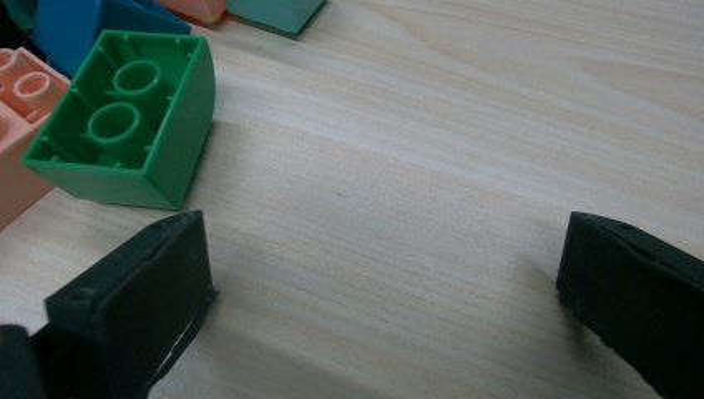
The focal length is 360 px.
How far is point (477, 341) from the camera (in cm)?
9.1
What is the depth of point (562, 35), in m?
0.142
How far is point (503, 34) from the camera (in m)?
0.143
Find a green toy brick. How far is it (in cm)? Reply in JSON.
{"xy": [115, 147], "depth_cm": 9.3}
